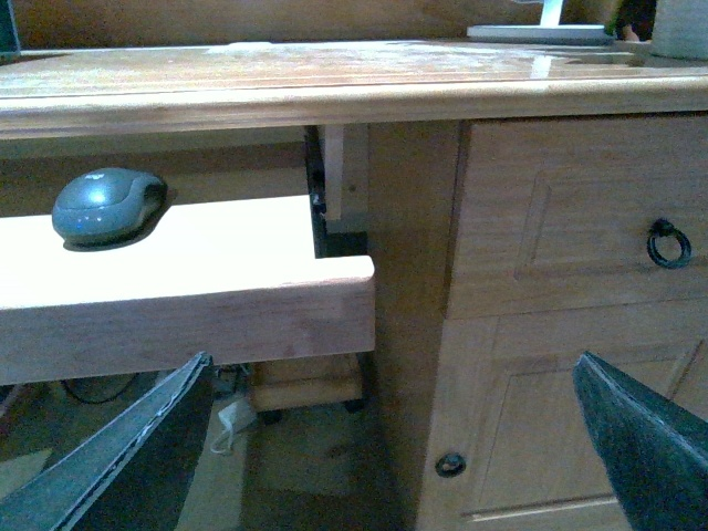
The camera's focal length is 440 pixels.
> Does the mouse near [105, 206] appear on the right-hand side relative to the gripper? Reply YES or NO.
NO
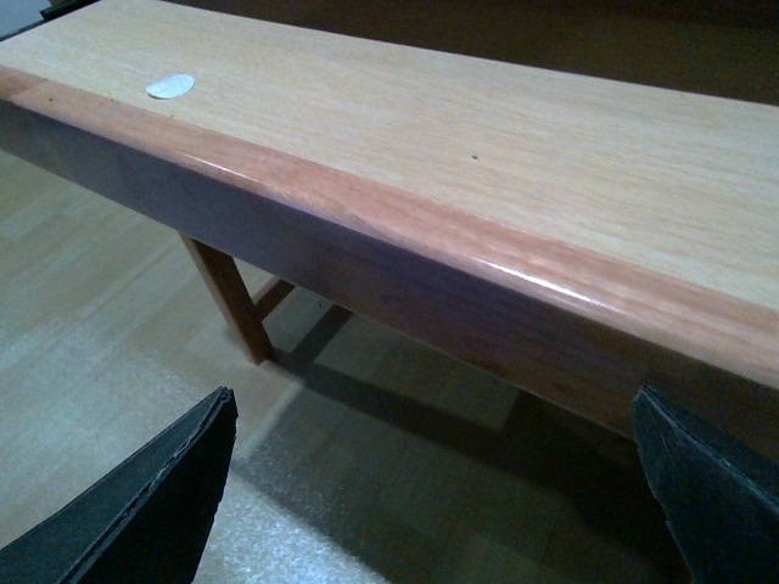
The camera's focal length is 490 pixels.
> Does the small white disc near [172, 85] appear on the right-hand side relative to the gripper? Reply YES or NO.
NO
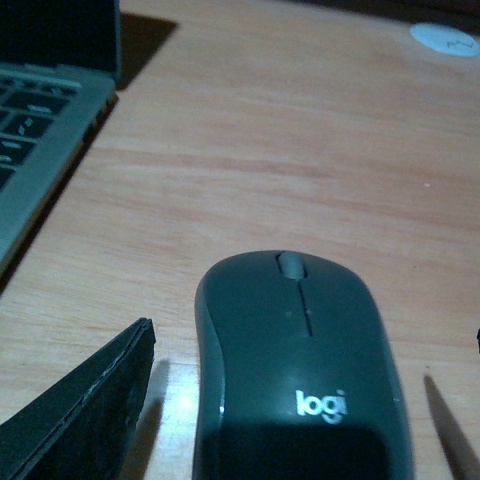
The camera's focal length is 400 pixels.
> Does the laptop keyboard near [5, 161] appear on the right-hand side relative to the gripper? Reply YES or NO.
NO
